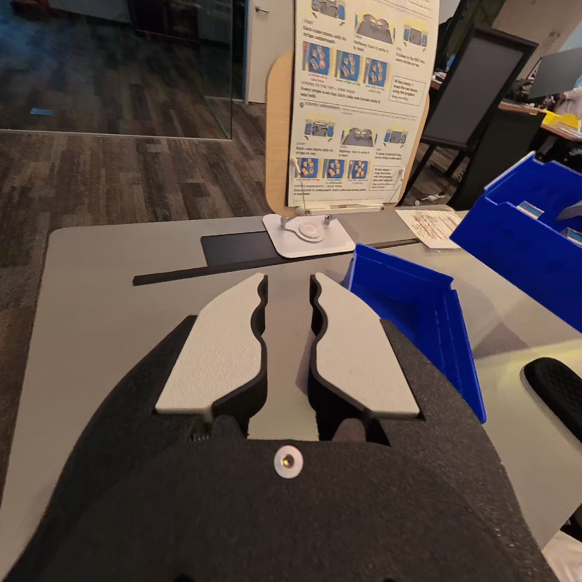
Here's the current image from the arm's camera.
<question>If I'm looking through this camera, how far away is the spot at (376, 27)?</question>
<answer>38.5 centimeters</answer>
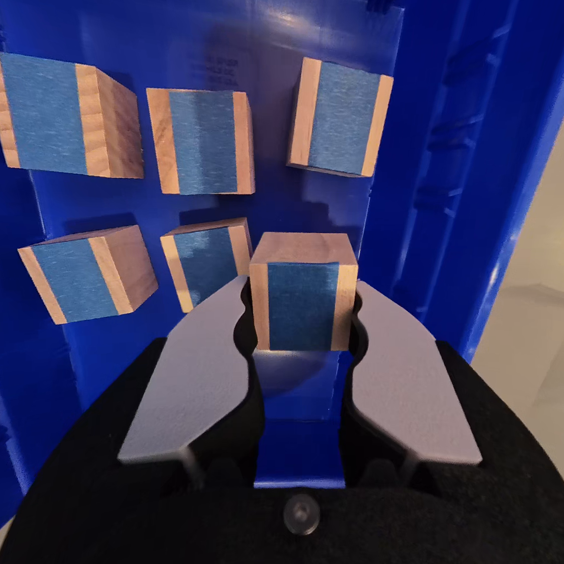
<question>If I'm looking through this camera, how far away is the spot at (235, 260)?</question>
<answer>14.8 centimeters</answer>
